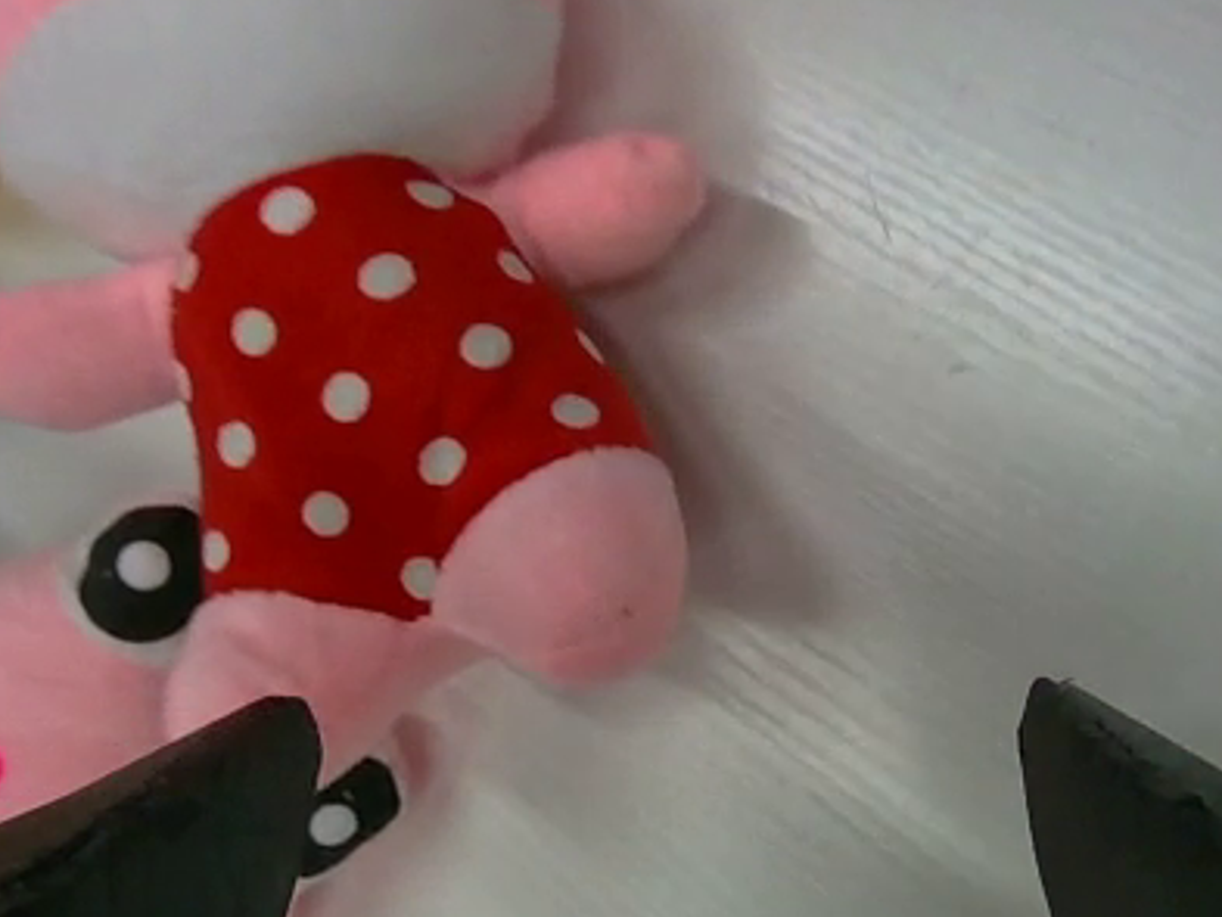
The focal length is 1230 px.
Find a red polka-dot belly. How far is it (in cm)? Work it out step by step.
Location: (380, 362)
Opposite edges: (213, 212), (454, 536)
Size in pixels = √((454 - 213)² + (536 - 212)²) = 404 px
Actual size ≈ 6.9 cm
Distance from the camera = focal length · actual size / size in pixels = 1230 · 6.9 / 404 = 21.0 cm
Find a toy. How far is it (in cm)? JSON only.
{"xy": [272, 66], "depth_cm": 19.2}
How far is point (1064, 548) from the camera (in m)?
0.212
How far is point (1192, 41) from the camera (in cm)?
20.1
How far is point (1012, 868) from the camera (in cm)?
21.7
